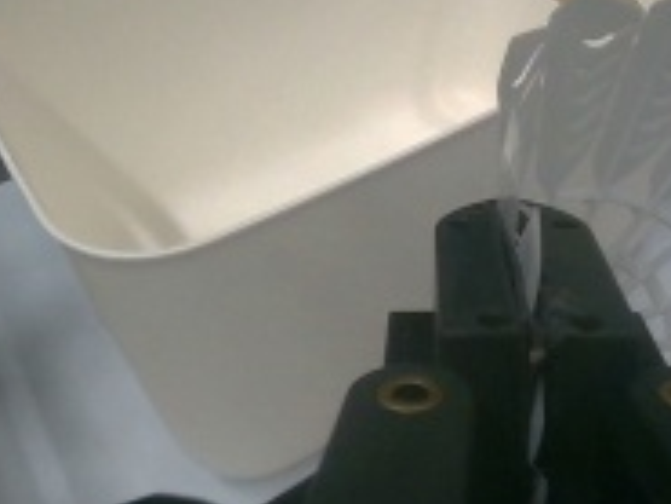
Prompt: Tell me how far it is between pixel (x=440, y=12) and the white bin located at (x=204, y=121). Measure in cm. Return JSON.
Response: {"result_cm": 14.2}

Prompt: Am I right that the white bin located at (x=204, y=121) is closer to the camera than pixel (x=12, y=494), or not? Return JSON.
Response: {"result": false}

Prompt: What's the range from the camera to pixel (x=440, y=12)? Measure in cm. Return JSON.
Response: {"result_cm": 42.9}

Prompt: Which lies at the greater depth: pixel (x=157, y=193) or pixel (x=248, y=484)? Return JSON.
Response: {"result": "pixel (x=157, y=193)"}

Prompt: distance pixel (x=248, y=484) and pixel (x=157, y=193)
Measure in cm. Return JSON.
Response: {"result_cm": 16.2}

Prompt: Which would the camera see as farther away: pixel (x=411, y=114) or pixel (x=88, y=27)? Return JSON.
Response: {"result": "pixel (x=411, y=114)"}

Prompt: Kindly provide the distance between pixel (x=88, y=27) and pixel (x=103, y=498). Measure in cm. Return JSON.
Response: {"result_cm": 19.4}

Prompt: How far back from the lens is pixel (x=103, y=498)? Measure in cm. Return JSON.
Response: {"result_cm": 32.6}

